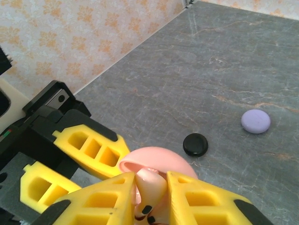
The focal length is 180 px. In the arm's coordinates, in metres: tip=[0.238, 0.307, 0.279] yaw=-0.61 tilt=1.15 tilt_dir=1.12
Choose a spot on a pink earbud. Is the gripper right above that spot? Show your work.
Pink earbud: pixel (149, 184)
Where the gripper would land: (152, 179)
Offset right in the image ≈ 0.001 m
Offset up in the image ≈ -0.004 m
Image right, in the arm's axes = (cos(yaw), sin(yaw)) = (cos(-0.61), sin(-0.61)) = (0.820, -0.573)
Image up, in the arm's axes = (-sin(yaw), cos(yaw)) = (0.573, 0.820)
Move = offset right × image right + offset up × image up = 0.001 × (0.820, -0.573) + (-0.004) × (0.573, 0.820) = (-0.001, -0.004) m
Goal = tip + move = (0.238, 0.307) + (-0.001, -0.004) = (0.237, 0.303) m
Distance to move = √((-0.001)² + (-0.004)²) = 0.004 m
Lined up (within 0.02 m)? 0.004 < 0.02, so yes
